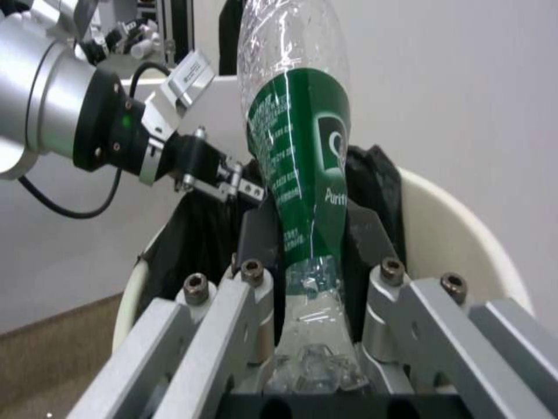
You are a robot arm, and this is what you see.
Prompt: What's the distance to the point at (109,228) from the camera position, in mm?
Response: Around 649 mm.

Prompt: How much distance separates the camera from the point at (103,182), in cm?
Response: The depth is 60.3 cm.

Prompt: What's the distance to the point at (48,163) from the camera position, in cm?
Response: Roughly 53.5 cm.

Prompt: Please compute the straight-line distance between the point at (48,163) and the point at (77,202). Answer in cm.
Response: 7.9 cm or so.

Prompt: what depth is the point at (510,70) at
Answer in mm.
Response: 408 mm from the camera.

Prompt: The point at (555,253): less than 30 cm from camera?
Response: no

